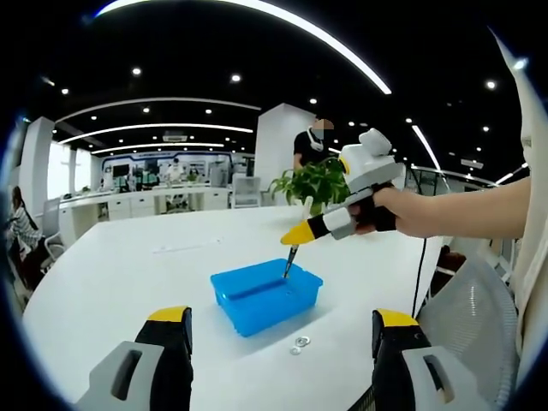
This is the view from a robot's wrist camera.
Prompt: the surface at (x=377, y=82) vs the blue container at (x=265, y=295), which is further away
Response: The surface at (x=377, y=82).

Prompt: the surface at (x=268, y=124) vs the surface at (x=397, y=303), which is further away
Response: The surface at (x=268, y=124).

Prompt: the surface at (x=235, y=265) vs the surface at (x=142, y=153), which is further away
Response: The surface at (x=142, y=153).

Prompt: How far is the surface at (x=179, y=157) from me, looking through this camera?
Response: 4.52 meters.

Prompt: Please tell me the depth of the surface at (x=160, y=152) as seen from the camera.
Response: 4.24 meters.

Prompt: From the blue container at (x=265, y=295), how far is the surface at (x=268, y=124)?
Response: 3.78 meters.

